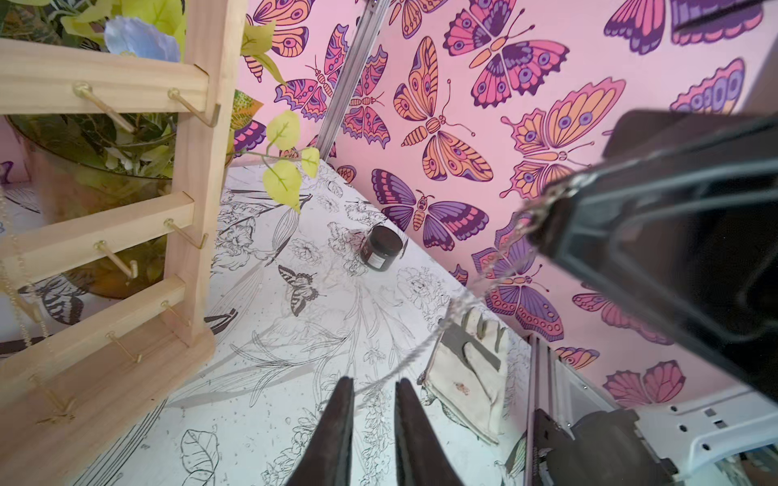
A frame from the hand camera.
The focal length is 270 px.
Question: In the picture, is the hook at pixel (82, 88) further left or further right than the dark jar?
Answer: left

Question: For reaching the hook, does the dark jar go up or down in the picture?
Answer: up

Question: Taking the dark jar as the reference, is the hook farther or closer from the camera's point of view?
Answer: closer

